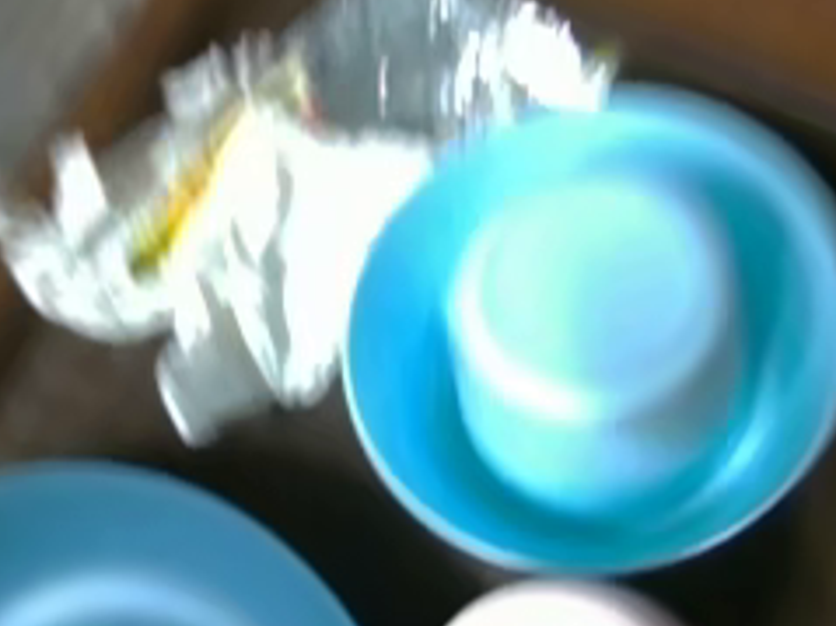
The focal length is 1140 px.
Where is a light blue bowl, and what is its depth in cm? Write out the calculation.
Position in the image: (666, 138)
Endpoints: (534, 121), (679, 556)
Size in pixels = sqrt((679 - 534)^2 + (556 - 121)^2) = 459 px
Physical size: about 11.6 cm
Distance = focal length * physical size / size in pixels = 1140 * 11.6 / 459 = 28.8 cm
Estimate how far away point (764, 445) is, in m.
0.26
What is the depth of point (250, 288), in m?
0.32
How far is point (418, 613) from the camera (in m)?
0.32
